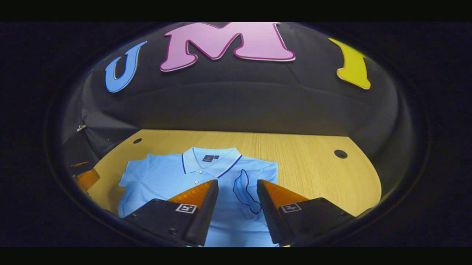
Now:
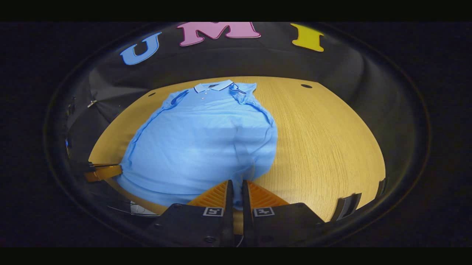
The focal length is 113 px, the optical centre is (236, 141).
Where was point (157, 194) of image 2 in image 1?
out of view
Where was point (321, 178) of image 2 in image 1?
out of view
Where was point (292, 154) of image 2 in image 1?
out of view
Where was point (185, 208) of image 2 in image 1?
on the gripper
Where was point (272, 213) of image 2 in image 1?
on the gripper
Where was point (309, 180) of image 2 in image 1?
out of view
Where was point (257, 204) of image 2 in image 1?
on the gripper
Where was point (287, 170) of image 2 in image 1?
out of view
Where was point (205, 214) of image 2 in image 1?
on the gripper
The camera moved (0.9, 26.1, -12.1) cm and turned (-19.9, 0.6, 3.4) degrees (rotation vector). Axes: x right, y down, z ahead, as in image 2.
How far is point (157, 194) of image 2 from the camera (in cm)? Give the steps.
Same point in image 1: out of view, so can't triangulate
Depth ≈ 14.1 cm
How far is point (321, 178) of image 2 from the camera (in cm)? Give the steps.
Same point in image 1: out of view, so can't triangulate
Depth ≈ 14.9 cm
